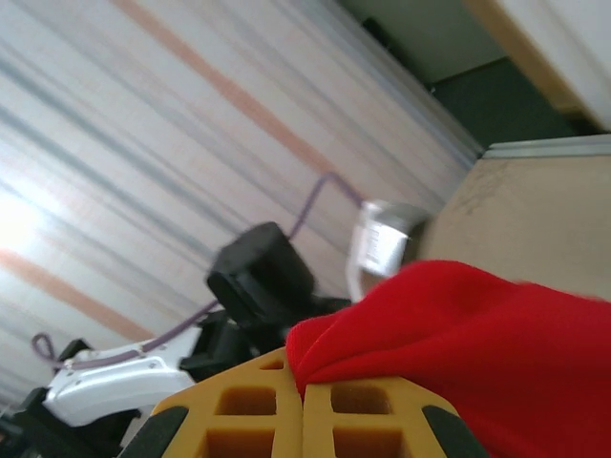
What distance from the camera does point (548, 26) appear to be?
56.1cm

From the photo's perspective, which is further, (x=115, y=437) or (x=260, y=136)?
(x=260, y=136)

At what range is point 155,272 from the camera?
0.782 metres

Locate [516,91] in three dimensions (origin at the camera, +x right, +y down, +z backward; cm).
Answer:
(137.8, -87.8, -241.5)

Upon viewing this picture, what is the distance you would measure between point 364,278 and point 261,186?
22.94 inches

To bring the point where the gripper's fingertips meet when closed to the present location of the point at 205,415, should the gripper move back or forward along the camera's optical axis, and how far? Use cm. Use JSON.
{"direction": "back", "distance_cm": 3.2}

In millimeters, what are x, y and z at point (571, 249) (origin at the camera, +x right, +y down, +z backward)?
(365, 31, -507)

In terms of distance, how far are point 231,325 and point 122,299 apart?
53.9 cm

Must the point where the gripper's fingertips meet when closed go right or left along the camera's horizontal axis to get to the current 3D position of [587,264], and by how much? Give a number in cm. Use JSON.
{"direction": "right", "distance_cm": 36.1}

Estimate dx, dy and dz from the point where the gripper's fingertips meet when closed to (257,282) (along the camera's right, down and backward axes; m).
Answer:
(-0.034, 0.006, -0.176)

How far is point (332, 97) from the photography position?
2.624 feet

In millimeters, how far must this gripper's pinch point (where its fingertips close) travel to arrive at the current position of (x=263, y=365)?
18

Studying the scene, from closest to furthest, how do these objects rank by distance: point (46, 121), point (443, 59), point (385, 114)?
point (46, 121)
point (385, 114)
point (443, 59)

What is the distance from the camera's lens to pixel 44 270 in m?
0.739

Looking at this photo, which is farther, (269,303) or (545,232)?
(545,232)

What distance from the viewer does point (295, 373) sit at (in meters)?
0.075

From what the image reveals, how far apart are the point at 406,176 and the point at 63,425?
0.753 meters

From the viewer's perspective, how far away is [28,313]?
29.45 inches

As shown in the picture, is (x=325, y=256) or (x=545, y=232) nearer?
(x=545, y=232)

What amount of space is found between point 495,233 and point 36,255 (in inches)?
33.81

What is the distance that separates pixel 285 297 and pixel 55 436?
0.301 metres

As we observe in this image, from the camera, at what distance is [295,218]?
82.7 cm

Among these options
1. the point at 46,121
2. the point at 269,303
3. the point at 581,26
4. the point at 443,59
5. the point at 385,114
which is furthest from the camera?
the point at 443,59

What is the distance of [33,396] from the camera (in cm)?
37.2

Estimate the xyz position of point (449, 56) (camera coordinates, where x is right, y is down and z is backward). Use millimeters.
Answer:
(1258, -1466, -3220)

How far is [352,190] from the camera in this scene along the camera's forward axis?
84.4cm

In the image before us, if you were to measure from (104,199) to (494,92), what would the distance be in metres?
2.739
